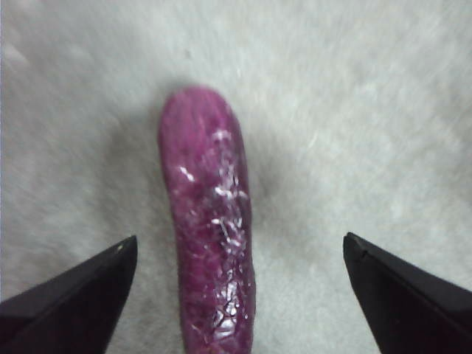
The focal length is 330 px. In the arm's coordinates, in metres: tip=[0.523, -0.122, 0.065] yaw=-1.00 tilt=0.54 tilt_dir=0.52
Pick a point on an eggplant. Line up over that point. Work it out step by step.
Eggplant: at (214, 237)
Going straight down, the gripper lands at: (240, 244)
Error right in the image ≈ -0.011 m
Error up in the image ≈ 0.003 m
Image right, in the arm's axes = (cos(yaw), sin(yaw)) = (cos(-1.00), sin(-1.00)) = (0.540, -0.841)
Image up, in the arm's axes = (-sin(yaw), cos(yaw)) = (0.841, 0.540)
Move = error right · image right + error up · image up = -0.011 · (0.540, -0.841) + 0.003 · (0.841, 0.540) = (-0.003, 0.011) m
New position = tip + move = (0.523, -0.122) + (-0.003, 0.011) = (0.520, -0.111) m
Length of the move = √((-0.003)² + 0.011²) = 0.011 m
Lined up before moving (within 0.02 m)? 0.011 < 0.02, so yes
